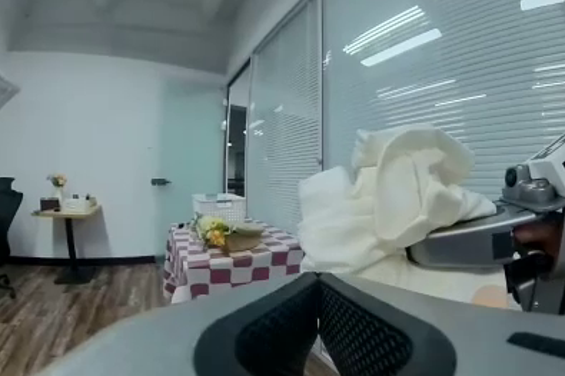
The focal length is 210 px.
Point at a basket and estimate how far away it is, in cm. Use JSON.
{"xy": [218, 209], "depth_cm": 106.1}
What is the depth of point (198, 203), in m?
1.044
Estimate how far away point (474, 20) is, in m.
0.549
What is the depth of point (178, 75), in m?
2.384
